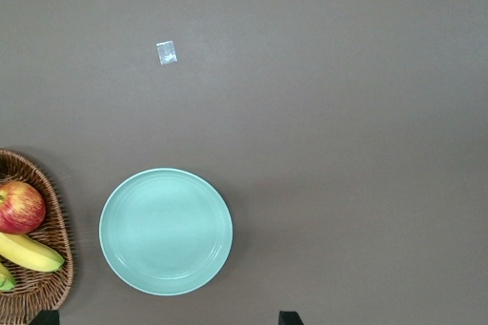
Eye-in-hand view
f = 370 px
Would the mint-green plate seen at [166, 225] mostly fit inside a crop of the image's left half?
yes
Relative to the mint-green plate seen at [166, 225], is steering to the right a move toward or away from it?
away from
